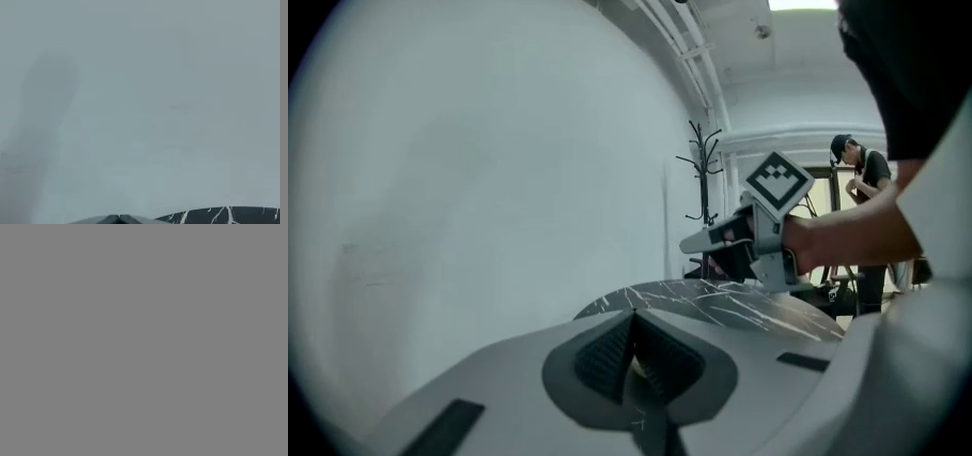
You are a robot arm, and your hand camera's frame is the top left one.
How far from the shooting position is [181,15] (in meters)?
0.622

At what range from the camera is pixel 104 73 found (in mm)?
616

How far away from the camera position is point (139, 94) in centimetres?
60.8

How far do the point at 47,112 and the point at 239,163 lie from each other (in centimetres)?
84.9

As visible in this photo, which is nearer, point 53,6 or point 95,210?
point 95,210

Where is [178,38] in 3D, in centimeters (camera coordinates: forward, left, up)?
(61.7, -15.6, 29.6)

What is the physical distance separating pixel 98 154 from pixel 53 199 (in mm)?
336

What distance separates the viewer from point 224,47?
610 millimetres

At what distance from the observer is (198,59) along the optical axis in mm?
610

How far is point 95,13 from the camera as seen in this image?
627mm

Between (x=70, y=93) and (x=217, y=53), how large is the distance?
621 mm

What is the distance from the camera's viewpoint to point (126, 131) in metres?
0.599

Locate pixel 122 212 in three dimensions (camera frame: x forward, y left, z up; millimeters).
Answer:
(569, 66, -423)

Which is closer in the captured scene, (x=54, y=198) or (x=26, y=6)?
(x=54, y=198)

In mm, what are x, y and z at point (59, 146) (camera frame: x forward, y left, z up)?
(602, 347, -140)

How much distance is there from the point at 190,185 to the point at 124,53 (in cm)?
59.3

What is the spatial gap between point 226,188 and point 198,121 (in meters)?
0.312

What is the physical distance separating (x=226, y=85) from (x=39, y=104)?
0.792 metres

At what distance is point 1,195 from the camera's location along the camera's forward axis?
0.587m

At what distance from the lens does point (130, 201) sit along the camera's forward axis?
0.576 m
